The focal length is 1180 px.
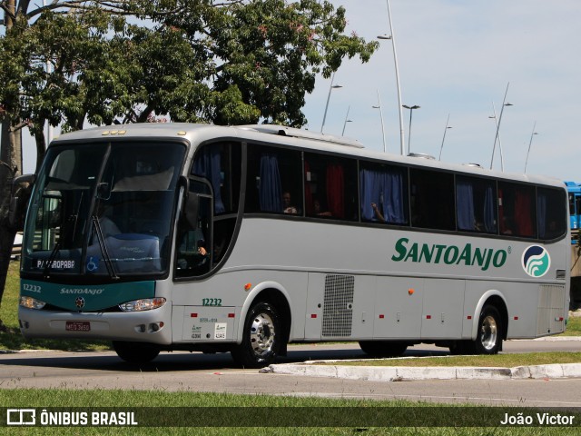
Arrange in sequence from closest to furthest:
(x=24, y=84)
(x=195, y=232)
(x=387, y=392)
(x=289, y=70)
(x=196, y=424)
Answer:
1. (x=196, y=424)
2. (x=387, y=392)
3. (x=195, y=232)
4. (x=24, y=84)
5. (x=289, y=70)

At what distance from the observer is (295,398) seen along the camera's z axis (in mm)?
11500

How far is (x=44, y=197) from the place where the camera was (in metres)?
16.7

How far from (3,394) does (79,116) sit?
35.9 feet

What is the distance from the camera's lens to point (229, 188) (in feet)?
55.1

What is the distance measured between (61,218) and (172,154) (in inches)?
69.7

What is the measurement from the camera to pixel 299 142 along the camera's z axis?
60.5 feet

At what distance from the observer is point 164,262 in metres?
15.7

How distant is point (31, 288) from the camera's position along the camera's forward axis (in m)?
16.5

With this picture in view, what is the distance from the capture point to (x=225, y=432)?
28.7ft

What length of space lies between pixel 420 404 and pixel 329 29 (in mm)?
15898

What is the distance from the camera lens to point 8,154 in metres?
23.7

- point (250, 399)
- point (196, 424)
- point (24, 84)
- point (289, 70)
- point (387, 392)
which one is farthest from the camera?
point (289, 70)

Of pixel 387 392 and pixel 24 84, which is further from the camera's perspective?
pixel 24 84

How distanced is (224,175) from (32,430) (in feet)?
27.8

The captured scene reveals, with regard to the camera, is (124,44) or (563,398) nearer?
(563,398)

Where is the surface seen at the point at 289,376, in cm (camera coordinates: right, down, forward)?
(-2, 206, 1538)

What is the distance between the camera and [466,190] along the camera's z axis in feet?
73.6

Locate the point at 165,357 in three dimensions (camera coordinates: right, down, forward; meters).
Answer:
(-2.27, 2.53, 21.52)

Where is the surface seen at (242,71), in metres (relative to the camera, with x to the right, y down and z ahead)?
(-0.99, -3.05, 24.62)

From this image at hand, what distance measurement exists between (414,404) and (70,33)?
1256cm

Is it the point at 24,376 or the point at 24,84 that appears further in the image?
the point at 24,84

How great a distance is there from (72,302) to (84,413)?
21.4 ft
